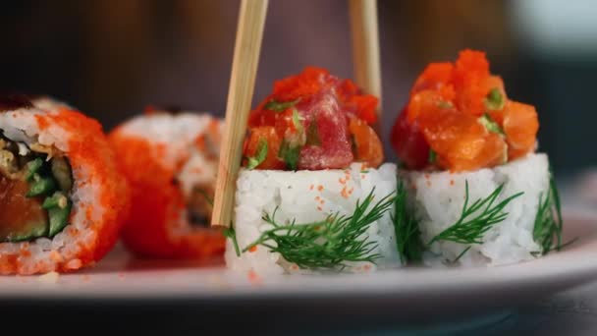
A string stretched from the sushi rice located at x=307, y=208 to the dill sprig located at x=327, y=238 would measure 1 cm.
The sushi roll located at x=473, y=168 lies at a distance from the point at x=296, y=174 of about 5 cm.
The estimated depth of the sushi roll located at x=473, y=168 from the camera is 26 cm.
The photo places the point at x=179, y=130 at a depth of 31 cm.
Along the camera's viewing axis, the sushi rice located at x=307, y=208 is 25 cm out.
